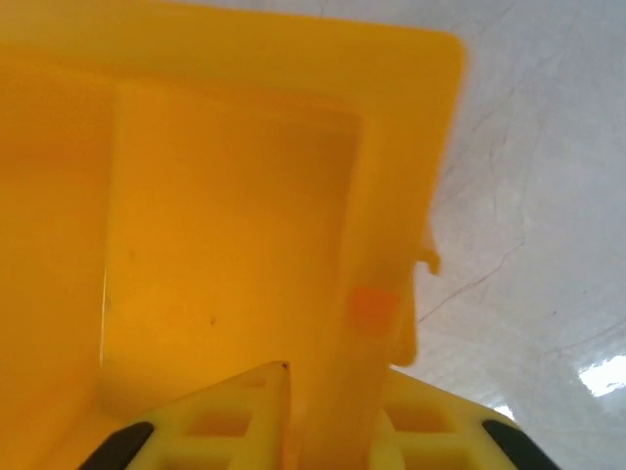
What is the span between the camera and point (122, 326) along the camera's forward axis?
0.156 metres

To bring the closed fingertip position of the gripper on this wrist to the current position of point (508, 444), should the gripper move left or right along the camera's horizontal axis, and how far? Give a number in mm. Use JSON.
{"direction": "right", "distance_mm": 28}

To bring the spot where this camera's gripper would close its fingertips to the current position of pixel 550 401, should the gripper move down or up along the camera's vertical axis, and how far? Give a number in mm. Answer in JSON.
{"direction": "down", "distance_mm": 20}

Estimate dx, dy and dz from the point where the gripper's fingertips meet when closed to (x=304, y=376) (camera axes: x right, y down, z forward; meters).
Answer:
(-0.003, 0.016, 0.048)

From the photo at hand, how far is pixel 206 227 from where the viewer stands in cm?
13.9

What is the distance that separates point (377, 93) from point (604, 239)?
4.08 inches

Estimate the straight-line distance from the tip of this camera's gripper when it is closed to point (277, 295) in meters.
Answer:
0.049

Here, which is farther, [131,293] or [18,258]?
[131,293]

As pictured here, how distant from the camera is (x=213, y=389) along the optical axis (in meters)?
0.075

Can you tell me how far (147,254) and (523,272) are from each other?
13.3 centimetres

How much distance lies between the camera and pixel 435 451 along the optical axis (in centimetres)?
5.7

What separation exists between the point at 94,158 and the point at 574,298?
6.48 inches

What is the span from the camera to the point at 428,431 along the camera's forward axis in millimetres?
70

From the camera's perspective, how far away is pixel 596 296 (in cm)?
11.6

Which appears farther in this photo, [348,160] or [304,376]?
[304,376]

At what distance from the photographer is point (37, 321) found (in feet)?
0.415

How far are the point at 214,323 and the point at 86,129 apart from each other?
0.081 metres

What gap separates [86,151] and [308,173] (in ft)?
0.248

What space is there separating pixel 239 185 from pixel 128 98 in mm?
51

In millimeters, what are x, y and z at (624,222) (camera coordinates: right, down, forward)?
(92, -4, 111)

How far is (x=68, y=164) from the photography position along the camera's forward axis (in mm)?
124

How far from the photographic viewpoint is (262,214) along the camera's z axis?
0.437ft

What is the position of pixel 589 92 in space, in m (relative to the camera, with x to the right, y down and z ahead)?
(0.079, -0.040, 0.107)

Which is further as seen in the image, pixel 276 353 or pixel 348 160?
pixel 276 353

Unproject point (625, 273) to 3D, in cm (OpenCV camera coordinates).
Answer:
(9.4, 1.1, 11.3)
